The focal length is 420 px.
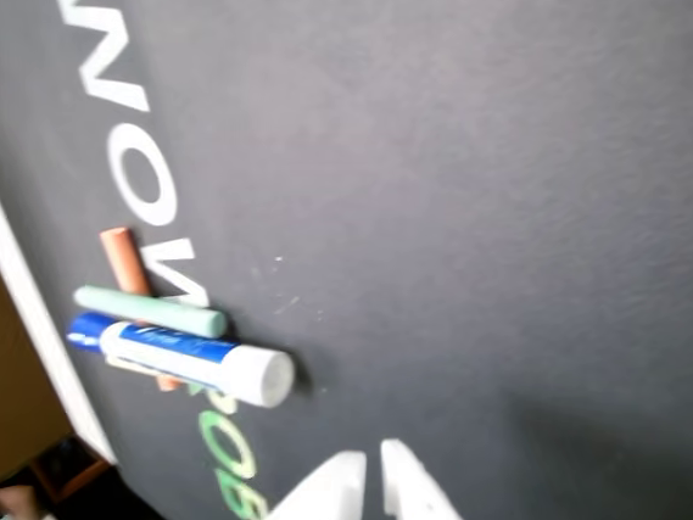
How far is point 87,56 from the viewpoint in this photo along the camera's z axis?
151 millimetres

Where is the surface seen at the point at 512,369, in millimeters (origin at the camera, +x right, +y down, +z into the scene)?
(38, 25, 95)

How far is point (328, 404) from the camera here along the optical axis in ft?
0.475

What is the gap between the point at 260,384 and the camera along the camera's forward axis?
13.5 cm

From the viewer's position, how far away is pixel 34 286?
307 millimetres

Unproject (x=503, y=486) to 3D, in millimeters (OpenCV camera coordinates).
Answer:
(41, 60, 110)

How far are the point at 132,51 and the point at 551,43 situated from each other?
12.3 cm

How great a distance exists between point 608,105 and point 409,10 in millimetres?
39

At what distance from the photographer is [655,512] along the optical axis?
3.42 inches

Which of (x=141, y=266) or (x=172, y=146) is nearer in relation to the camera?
(x=172, y=146)

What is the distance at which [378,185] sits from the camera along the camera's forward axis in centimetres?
9.8

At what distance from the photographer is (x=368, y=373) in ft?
0.413

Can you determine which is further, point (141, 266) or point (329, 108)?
point (141, 266)

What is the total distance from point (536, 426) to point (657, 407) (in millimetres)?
26

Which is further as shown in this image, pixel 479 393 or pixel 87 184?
pixel 87 184

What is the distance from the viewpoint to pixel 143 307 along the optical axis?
173 mm

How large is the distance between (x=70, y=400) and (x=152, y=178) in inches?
12.65

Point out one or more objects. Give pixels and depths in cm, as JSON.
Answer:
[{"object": "blue marker", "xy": [188, 357], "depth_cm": 15.4}]
